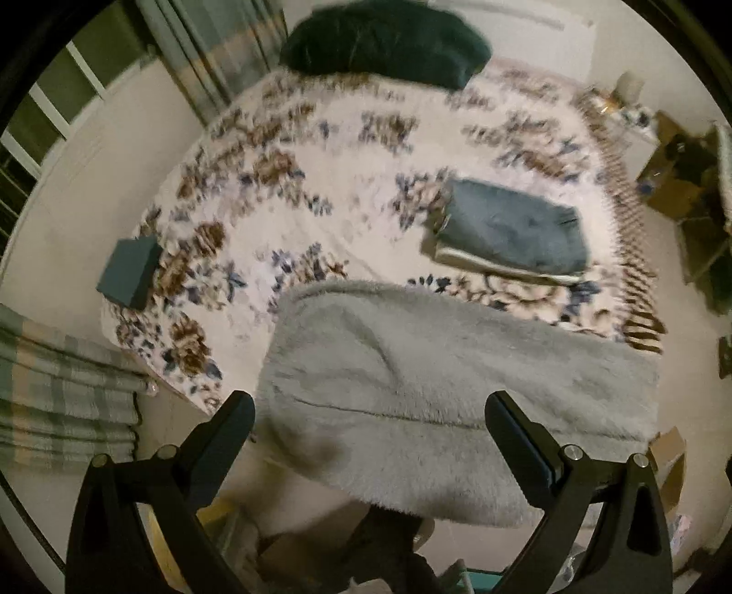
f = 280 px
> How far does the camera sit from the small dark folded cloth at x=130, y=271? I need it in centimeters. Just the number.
68
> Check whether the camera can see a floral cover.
Yes
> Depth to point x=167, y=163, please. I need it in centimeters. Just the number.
105
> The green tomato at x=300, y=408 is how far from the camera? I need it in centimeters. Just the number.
No green tomato visible
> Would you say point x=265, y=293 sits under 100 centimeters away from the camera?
Yes
